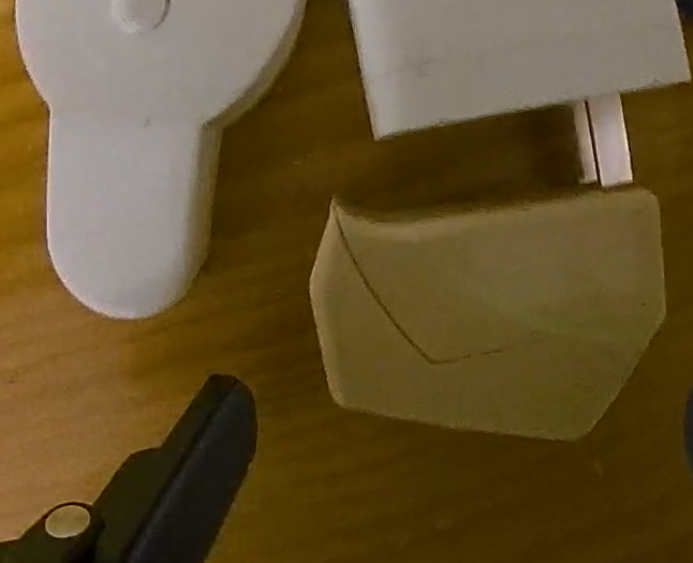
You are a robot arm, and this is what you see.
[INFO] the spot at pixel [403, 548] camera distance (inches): 6
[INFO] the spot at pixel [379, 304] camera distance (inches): 4
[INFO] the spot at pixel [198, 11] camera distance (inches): 4
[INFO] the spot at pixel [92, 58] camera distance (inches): 4
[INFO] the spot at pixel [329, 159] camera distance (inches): 5
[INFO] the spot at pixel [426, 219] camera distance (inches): 4
